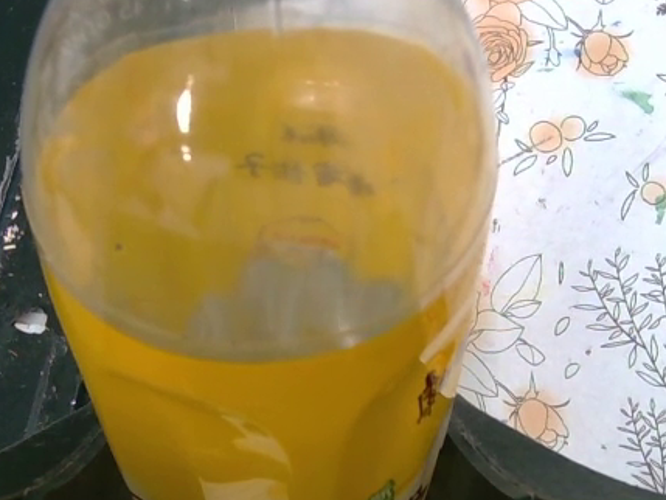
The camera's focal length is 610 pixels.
camera proximity the surface at (492, 443) vs the surface at (618, 87)	the surface at (492, 443)
estimated depth of the surface at (30, 319)	256 millimeters
farther one between the surface at (8, 157) and the surface at (506, 243)	the surface at (8, 157)
camera depth of the surface at (47, 350)	251 millimeters
